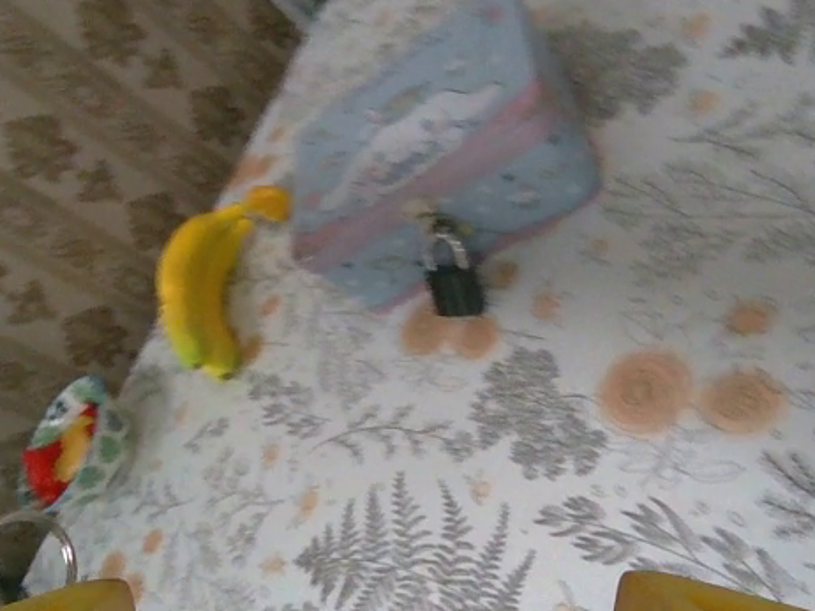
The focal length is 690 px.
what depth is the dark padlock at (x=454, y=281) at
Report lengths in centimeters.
Around 39 centimeters
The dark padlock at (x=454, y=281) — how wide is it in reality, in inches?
Around 1 inch
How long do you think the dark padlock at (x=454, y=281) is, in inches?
Around 2 inches
